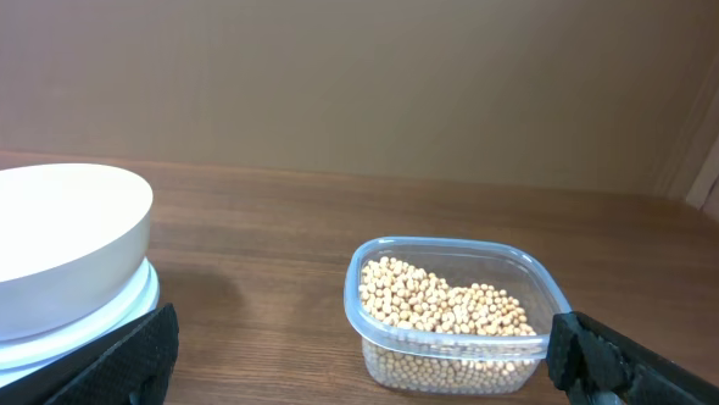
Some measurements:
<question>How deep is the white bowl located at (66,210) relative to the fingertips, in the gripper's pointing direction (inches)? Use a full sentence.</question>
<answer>The fingertips would come level with the white bowl located at (66,210) after a forward move of 9.2 inches.</answer>
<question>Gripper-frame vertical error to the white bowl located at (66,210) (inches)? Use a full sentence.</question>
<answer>For the arm to point straight at the white bowl located at (66,210), its up/down shift in the gripper's frame is 3.7 inches down.</answer>
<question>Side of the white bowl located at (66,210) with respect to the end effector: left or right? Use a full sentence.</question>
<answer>With the gripper as reference, the white bowl located at (66,210) sits to the left.</answer>
